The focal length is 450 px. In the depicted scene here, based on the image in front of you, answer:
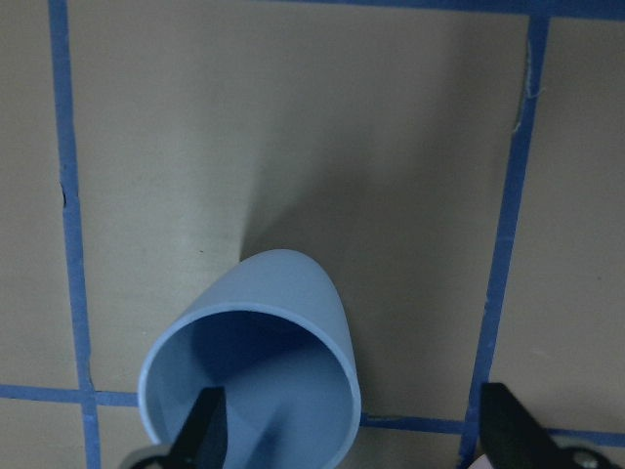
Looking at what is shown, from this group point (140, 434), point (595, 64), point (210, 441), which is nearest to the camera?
point (210, 441)

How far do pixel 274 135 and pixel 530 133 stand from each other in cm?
13.0

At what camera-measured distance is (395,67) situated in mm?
224

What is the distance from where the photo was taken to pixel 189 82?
0.23 metres

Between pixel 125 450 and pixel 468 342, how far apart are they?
227mm

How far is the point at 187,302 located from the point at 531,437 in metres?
0.20

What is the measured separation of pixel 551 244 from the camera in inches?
9.59

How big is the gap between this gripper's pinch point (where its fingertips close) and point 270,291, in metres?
0.05

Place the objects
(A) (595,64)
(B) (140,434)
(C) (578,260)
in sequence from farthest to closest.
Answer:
(B) (140,434) → (C) (578,260) → (A) (595,64)

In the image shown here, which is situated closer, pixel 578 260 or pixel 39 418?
pixel 578 260

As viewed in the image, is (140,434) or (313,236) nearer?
(313,236)

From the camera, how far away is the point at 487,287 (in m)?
0.25

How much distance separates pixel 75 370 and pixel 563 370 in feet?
0.96

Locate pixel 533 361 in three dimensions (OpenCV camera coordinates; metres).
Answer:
(0.126, 0.072, 0.262)

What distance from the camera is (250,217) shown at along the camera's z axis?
247mm

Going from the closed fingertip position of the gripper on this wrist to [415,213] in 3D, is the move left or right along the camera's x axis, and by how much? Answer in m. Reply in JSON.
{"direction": "right", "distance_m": 0.041}

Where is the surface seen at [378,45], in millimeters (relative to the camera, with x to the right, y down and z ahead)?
(31, -94, 222)

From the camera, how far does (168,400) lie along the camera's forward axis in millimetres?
176

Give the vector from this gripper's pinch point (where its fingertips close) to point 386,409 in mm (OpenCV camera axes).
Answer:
(31, 48, 115)

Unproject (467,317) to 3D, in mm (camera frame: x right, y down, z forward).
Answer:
(86, 46, 257)

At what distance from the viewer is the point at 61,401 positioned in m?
0.28

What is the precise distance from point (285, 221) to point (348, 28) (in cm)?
10.2

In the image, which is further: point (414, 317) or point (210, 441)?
point (414, 317)

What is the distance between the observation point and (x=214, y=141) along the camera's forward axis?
0.779 feet

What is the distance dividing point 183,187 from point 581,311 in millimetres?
231

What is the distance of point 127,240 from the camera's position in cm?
25.4

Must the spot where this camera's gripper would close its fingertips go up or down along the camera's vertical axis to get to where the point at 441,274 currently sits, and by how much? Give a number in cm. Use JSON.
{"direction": "up", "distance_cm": 3.7}
